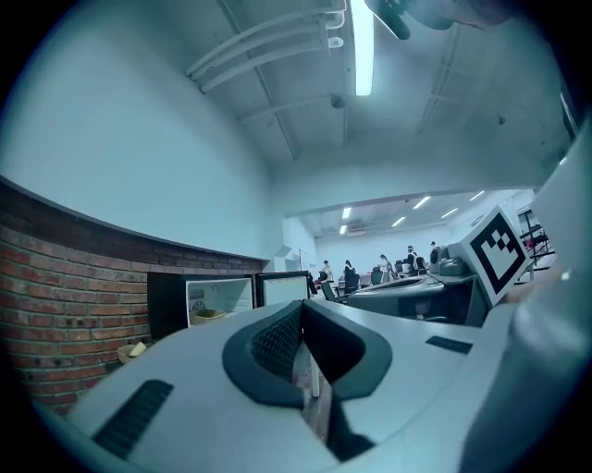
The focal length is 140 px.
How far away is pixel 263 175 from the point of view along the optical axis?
2073mm

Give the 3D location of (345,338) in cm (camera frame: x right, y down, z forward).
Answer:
(2.6, 5.6, 6.3)

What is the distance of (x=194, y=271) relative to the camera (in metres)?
0.913

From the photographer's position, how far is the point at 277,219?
2.122 metres

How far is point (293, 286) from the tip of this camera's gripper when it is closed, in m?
0.821

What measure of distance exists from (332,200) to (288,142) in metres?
1.153

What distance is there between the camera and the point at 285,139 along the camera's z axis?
1.891 meters

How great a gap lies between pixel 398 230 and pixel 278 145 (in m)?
4.817

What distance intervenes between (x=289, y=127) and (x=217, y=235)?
1.940 metres

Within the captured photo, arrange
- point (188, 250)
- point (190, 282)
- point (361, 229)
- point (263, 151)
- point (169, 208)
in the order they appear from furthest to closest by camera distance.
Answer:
point (361, 229) → point (263, 151) → point (188, 250) → point (169, 208) → point (190, 282)

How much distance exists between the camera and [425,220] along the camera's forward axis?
403.5 cm

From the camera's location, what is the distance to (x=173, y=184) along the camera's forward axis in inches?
26.60

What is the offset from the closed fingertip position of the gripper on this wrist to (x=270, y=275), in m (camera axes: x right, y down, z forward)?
(-0.165, 0.183, 0.665)

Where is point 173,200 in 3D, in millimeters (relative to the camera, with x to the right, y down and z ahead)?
(-764, -214, 678)

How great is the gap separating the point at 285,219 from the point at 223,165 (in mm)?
1250

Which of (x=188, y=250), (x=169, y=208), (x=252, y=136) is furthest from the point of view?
(x=252, y=136)

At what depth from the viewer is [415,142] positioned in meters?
1.885

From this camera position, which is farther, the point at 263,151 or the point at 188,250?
the point at 263,151

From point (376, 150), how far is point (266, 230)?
2.312 m

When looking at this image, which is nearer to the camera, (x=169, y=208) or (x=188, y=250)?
(x=169, y=208)

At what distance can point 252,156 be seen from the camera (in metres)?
1.770

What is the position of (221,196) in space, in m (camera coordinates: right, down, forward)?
(-0.683, -0.345, 1.138)

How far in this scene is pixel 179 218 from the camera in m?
0.723

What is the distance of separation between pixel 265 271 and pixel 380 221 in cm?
438.1

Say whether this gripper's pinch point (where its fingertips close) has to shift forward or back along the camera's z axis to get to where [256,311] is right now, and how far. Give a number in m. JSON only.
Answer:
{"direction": "back", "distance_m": 0.023}

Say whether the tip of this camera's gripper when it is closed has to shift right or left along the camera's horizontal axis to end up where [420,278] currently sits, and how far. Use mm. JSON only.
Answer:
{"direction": "right", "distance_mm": 141}

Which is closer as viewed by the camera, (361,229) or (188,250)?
(188,250)
